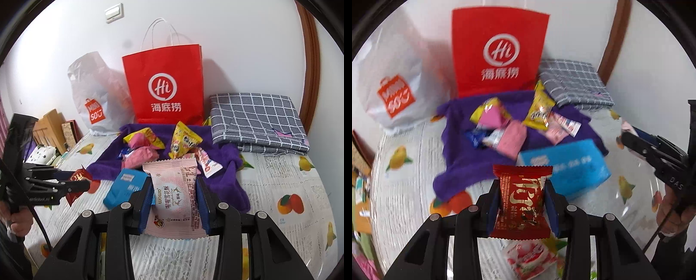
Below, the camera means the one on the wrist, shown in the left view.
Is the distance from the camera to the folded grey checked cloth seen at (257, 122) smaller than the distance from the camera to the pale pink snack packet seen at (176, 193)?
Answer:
No.
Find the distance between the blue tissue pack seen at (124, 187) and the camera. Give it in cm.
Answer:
Roughly 20.7cm.
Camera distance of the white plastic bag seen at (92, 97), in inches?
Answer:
14.3in.
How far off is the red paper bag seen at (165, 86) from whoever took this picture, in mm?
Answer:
It's 346mm away.
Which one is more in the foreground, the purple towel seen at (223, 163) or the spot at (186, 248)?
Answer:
The spot at (186, 248) is nearer the lens.
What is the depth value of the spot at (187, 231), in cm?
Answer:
It's 9.0cm away.
